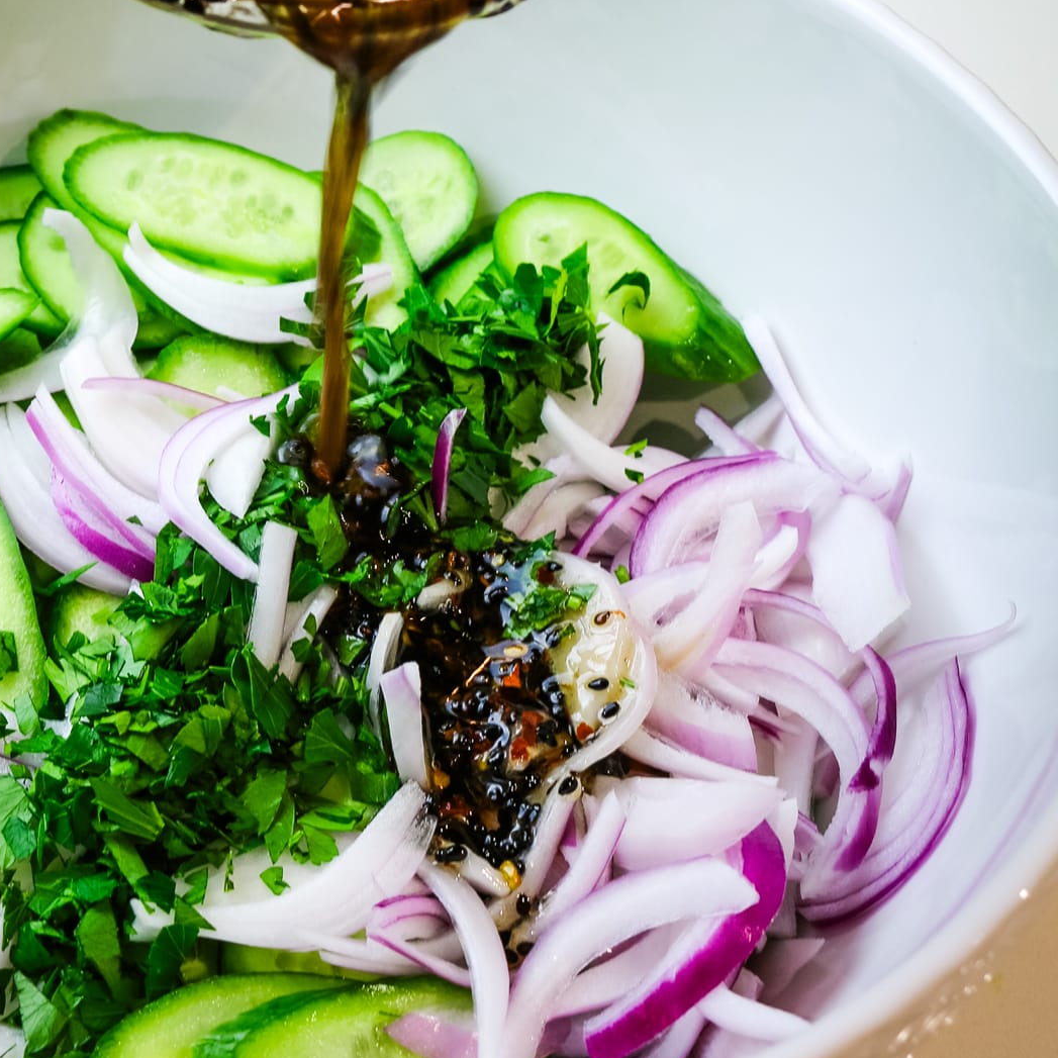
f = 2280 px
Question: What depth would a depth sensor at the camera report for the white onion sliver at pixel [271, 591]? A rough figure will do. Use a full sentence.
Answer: The depth of the white onion sliver at pixel [271, 591] is 438 millimeters.

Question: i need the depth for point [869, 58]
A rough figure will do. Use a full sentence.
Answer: Point [869, 58] is at a depth of 476 millimeters.

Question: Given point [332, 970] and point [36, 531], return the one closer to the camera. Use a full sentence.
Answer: Between point [332, 970] and point [36, 531], the lens is nearest to point [332, 970].

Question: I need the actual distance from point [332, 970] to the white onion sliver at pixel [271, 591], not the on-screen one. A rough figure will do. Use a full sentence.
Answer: The 3D distance between point [332, 970] and the white onion sliver at pixel [271, 591] comes to 74 millimeters.

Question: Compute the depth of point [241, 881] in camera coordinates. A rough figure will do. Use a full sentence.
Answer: Looking through the camera, point [241, 881] is about 405 millimeters away.

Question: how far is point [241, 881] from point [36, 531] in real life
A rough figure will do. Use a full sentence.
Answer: Measured in 3D, the distance from point [36, 531] to point [241, 881] is 100 millimeters.

